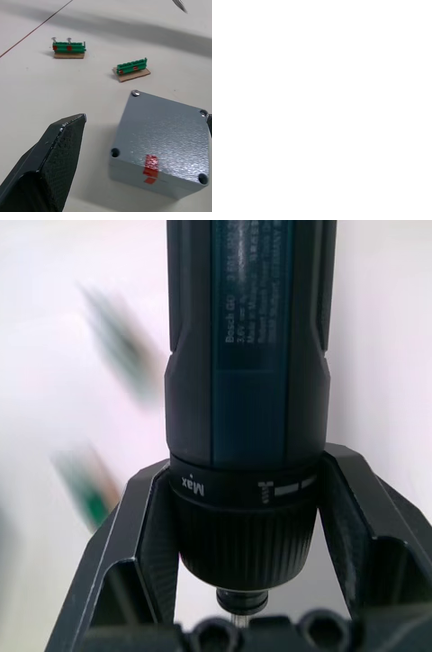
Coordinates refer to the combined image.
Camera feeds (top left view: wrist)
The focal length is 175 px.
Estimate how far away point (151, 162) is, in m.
0.12
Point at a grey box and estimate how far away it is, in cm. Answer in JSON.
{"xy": [151, 170], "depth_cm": 12.5}
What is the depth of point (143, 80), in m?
0.26
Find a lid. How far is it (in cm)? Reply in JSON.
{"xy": [165, 130], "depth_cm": 14.3}
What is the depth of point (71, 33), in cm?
30.8
